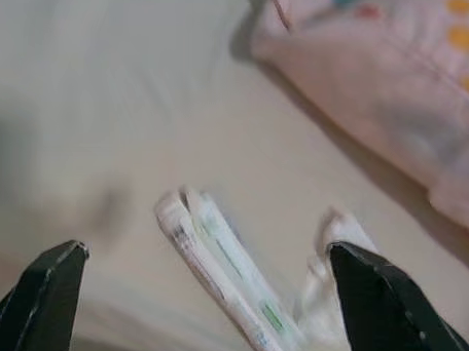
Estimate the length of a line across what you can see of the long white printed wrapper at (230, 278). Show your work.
True size ≈ 3.4 cm
Edge pixels: (211, 293), (253, 262)
Apparent size = √((253 − 211)² + (293 − 262)²) = 52 px
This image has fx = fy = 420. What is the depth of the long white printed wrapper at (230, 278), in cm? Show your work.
Depth = focal length × true size ÷ apparent size = 420 × 3.4 ÷ 52 = 27.5 cm
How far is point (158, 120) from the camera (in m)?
0.291
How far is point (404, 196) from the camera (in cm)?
29.9
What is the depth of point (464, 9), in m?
0.237
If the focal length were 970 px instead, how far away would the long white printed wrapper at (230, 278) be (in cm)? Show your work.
Depth = focal length × true size ÷ apparent size = 970 × 3.4 ÷ 52 = 63.4 cm
